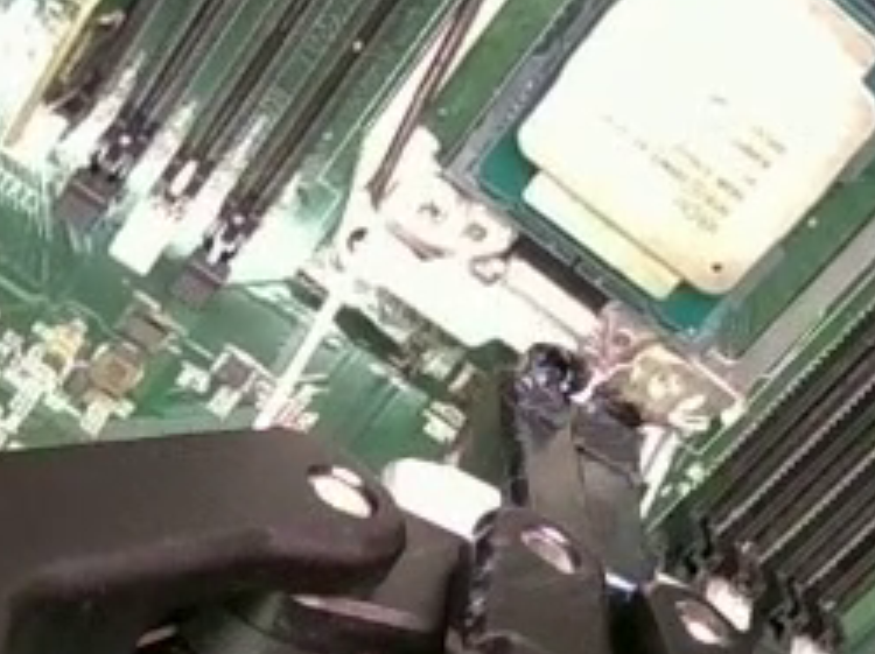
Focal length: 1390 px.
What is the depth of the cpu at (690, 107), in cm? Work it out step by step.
Actual size ≈ 4.2 cm
Opposite edges: (595, 25), (807, 208)
Size in the image = √((807 − 595)² + (208 − 25)²) = 280 px
Depth = focal length × actual size / size in the image = 1390 × 4.2 / 280 = 20.9 cm
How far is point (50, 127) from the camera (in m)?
0.20
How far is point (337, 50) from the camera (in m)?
0.21
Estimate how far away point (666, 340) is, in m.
0.23
